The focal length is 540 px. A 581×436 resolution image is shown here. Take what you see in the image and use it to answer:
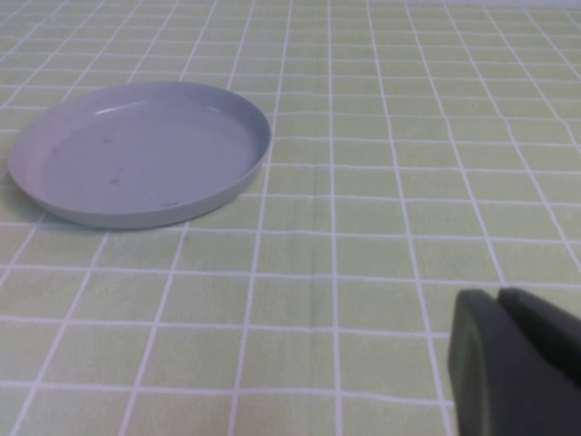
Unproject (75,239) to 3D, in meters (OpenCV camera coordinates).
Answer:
(-0.130, 0.010, 0.346)

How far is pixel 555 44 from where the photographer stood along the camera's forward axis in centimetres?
61.8

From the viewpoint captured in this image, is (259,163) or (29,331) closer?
(29,331)

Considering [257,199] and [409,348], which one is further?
[257,199]

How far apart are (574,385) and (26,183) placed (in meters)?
0.371

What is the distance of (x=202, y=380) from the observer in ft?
0.884

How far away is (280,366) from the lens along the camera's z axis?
0.276 m

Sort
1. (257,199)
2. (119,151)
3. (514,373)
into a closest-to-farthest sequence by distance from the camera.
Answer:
1. (514,373)
2. (257,199)
3. (119,151)

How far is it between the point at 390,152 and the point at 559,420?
1.231 ft

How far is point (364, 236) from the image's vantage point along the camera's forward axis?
0.356 metres

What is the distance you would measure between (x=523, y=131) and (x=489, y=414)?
1.447 feet

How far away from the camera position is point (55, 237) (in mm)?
347

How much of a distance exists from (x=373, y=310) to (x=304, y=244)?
0.214ft

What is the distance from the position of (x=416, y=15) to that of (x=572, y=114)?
0.869 feet

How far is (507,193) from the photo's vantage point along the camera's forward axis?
1.298ft

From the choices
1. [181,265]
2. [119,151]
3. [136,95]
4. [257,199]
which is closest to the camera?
[181,265]

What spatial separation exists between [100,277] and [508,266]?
9.68 inches

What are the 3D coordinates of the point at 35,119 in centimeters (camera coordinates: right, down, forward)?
(-19.1, -8.1, 42.6)

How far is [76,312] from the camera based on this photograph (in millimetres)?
300

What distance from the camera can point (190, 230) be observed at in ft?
1.166

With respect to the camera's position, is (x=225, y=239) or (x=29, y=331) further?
(x=225, y=239)

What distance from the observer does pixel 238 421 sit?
253mm

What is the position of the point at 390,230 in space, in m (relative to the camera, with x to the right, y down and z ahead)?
(0.071, 0.004, 0.361)
